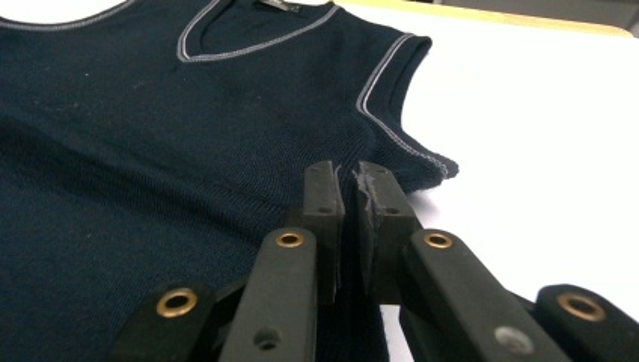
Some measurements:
10 cm — is the pale-trimmed armhole at (395, 97) closer than that to the camera? no
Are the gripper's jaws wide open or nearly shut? Nearly shut.
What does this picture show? A black gripper is positioned over a dark sleeveless knit top with pale stitching, which is lying on a white surface.
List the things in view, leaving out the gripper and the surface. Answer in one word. Clothing
Can you see whether the surface at (383, 219) or the surface at (208, 104) is farther from the camera? Use a full sentence. In this photo, of the surface at (383, 219) and the surface at (208, 104), the more distant one is the surface at (208, 104).
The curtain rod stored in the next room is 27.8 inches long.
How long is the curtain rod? The curtain rod is 27.8 inches long.
